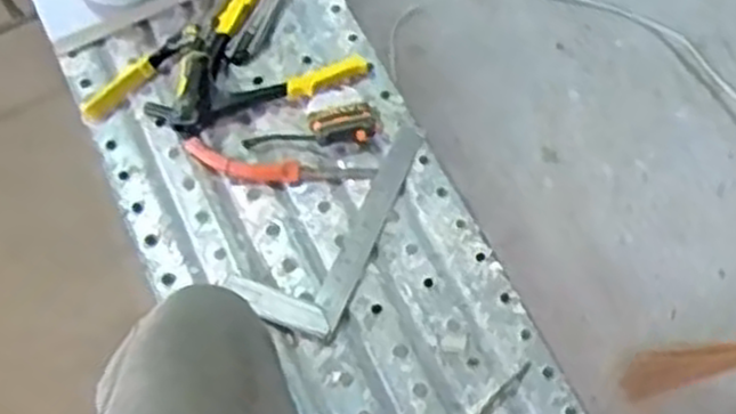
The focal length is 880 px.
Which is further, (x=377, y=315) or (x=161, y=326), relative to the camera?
(x=377, y=315)

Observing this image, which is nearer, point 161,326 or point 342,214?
point 161,326

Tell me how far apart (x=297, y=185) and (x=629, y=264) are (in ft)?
4.526

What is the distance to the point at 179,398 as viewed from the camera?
0.550 metres

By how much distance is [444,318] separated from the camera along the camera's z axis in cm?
101.0

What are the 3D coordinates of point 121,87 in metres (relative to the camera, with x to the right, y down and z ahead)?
(-0.322, -0.156, 1.202)

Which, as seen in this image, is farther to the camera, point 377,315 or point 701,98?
point 701,98

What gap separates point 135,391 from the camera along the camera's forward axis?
1.838 ft

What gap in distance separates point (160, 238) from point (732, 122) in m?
1.948

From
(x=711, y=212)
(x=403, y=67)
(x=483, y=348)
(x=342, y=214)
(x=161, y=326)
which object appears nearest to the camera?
(x=161, y=326)

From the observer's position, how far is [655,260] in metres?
2.207

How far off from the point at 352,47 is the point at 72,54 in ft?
1.203

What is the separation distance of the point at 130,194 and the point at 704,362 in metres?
1.403

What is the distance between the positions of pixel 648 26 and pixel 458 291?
1958mm

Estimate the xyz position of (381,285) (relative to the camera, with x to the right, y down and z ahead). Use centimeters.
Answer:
(1.6, 9.2, 102.8)

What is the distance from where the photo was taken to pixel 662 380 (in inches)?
80.41

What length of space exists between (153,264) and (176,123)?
0.177 meters

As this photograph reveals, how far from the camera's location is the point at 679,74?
258.9cm

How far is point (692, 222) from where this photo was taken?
234.9cm

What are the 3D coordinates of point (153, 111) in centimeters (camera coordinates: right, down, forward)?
(-26.8, -12.0, 114.6)

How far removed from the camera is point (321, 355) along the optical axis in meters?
0.998

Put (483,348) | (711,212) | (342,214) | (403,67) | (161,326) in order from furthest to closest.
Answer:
(403,67) > (711,212) > (342,214) > (483,348) > (161,326)

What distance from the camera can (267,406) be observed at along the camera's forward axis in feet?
1.847
